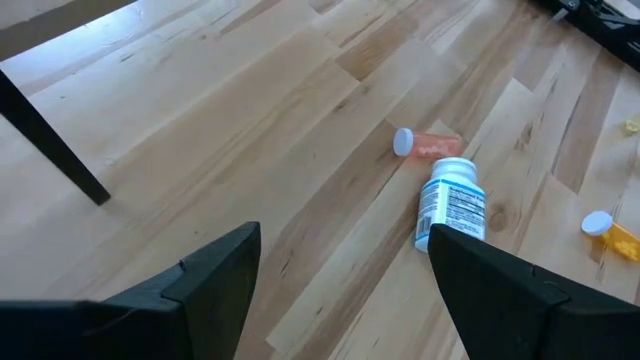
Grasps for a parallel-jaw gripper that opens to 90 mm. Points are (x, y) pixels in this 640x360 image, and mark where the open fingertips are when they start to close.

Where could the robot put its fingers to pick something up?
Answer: [[396, 126], [403, 165]]

